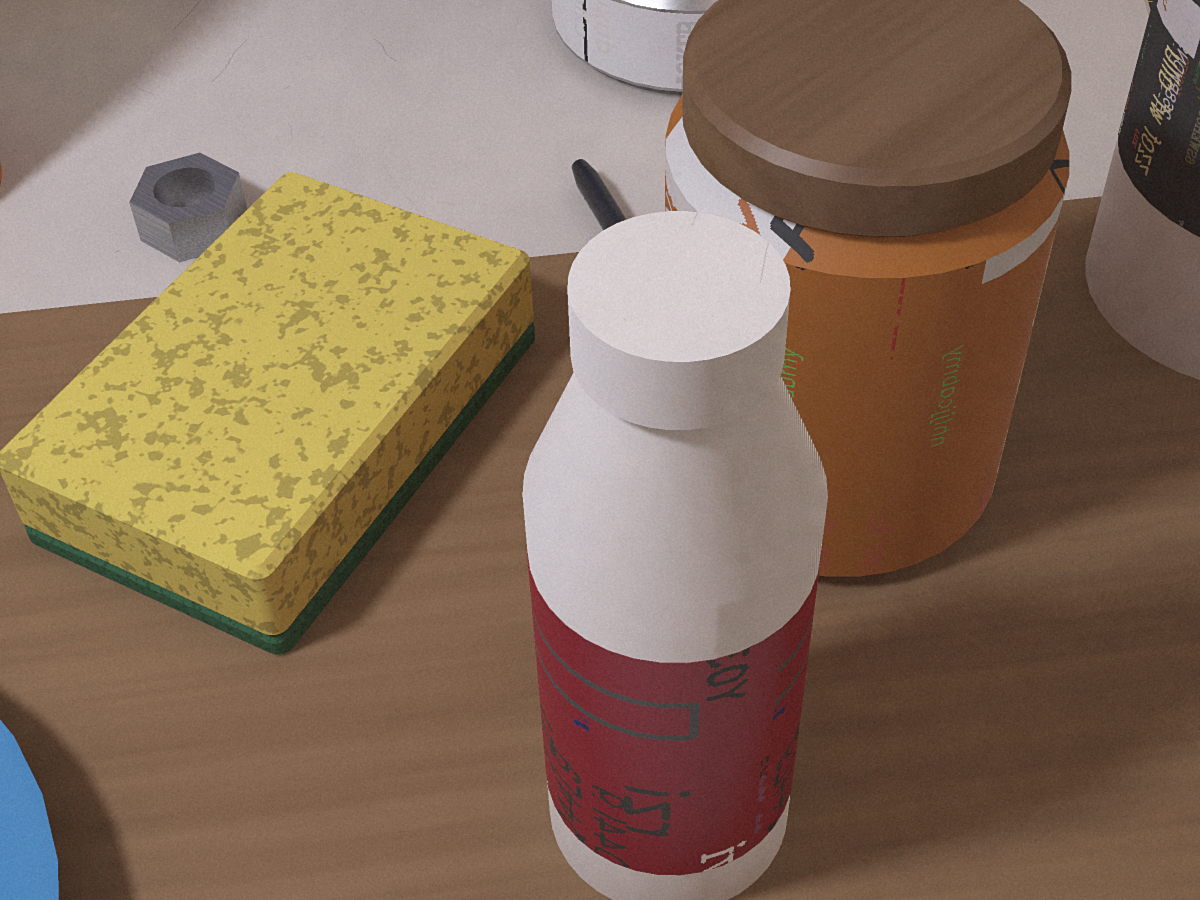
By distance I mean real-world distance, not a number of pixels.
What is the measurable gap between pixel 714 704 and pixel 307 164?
0.850 ft

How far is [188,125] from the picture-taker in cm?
47.8

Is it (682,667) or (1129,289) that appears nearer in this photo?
(682,667)

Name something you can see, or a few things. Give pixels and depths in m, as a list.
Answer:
- nut (186, 204): 0.452 m
- bottle (673, 562): 0.235 m

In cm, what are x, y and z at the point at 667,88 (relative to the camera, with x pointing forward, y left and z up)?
(47.8, -1.9, 10.4)

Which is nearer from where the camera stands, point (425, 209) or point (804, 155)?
point (804, 155)

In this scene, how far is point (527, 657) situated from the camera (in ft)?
1.15

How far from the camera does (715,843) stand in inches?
11.51

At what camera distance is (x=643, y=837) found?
11.40 inches

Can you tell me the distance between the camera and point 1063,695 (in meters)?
0.34

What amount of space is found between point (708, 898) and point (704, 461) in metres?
0.11

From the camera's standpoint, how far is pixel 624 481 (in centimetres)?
23.1

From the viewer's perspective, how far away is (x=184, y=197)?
45.0cm

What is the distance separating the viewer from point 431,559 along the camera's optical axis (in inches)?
14.46

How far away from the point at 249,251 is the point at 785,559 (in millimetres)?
198

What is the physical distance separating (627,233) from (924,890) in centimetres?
15.1

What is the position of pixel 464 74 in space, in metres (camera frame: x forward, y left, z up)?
(0.492, 0.040, 0.112)

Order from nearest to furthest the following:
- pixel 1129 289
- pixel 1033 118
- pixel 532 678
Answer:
pixel 1033 118
pixel 532 678
pixel 1129 289
